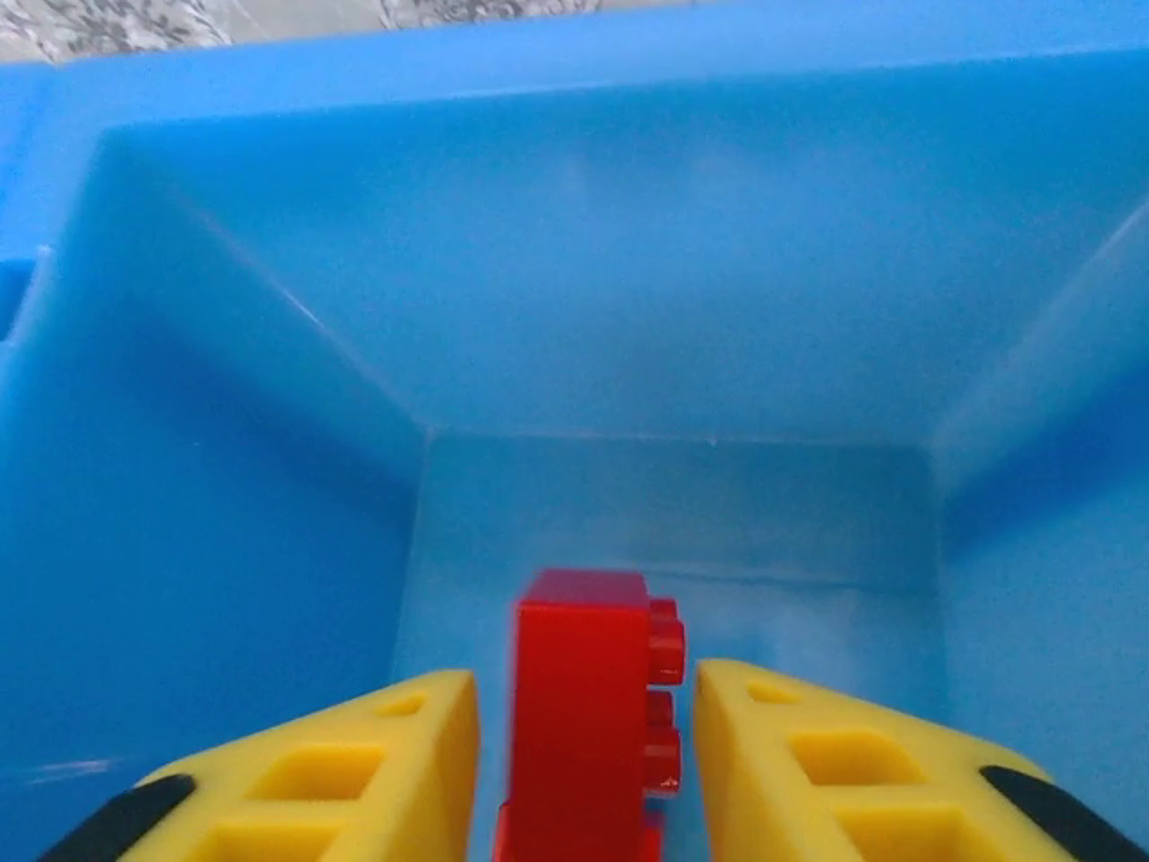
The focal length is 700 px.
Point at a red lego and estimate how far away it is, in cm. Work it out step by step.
Location: (596, 746)
Opposite edges: (513, 712), (674, 727)
Size in pixels = sqrt((674 - 513)^2 + (727 - 712)^2) = 162 px
True size: about 2.2 cm
Depth = focal length * true size / size in pixels = 700 * 2.2 / 162 = 9.5 cm
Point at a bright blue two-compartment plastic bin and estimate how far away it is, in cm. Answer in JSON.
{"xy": [751, 306], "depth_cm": 11.5}
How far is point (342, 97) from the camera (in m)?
0.08
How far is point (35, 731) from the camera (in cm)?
8.1
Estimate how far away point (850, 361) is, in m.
0.13
